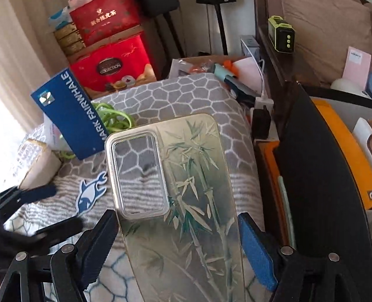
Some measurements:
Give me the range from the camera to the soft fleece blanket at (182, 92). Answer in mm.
310

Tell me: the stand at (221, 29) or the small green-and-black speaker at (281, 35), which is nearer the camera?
small green-and-black speaker

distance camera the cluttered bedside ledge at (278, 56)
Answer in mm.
401

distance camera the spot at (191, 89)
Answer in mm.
311

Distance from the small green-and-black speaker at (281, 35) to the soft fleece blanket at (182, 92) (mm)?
347

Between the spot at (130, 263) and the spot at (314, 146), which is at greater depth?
spot at (314, 146)

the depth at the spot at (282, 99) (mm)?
386

